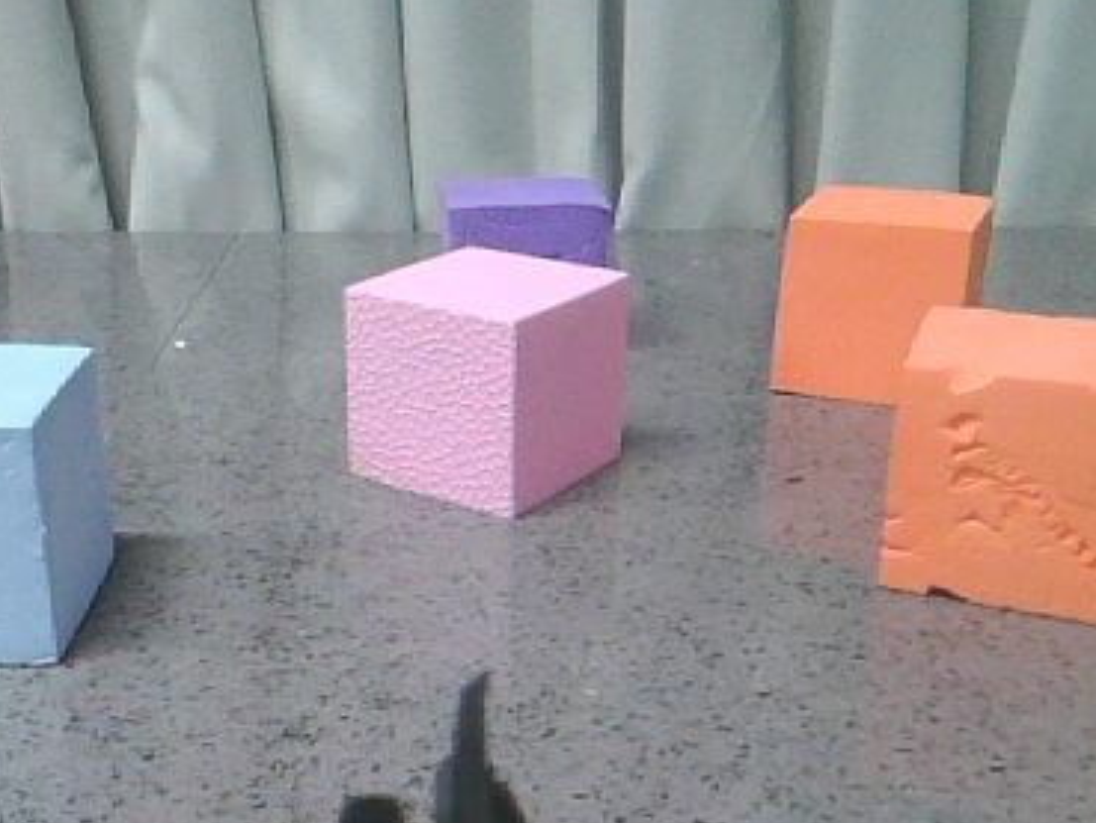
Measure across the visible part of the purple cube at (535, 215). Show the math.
True span ~ 6.1 cm
Endpoints: (447, 204), (613, 225)
Span in pixels = sqrt((613 - 447)**2 + (225 - 204)**2) = 167 px
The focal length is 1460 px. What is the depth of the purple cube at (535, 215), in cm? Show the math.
Depth = focal length * true span / span in pixels = 1460 * 6.1 / 167 = 53.3 cm
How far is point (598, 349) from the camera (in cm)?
43.0
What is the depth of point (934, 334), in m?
0.37
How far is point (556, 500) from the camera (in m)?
0.43
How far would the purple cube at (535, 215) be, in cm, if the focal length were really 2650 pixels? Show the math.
Depth = focal length * true span / span in pixels = 2650 * 6.1 / 167 = 96.8 cm
